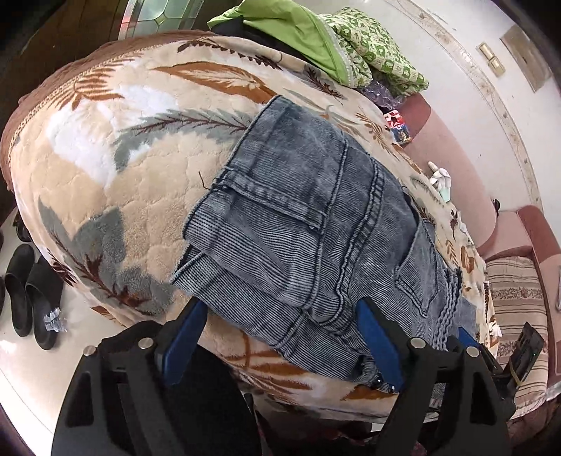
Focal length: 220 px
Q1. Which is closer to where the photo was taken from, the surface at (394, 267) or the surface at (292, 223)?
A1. surface at (292, 223)

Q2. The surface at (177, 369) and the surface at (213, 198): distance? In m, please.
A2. 0.079

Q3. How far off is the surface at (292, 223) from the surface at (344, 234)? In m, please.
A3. 0.034

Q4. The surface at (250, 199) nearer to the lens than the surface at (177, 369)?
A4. no

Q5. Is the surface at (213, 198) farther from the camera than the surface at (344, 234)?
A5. no

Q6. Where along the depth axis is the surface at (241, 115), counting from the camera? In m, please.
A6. 0.177

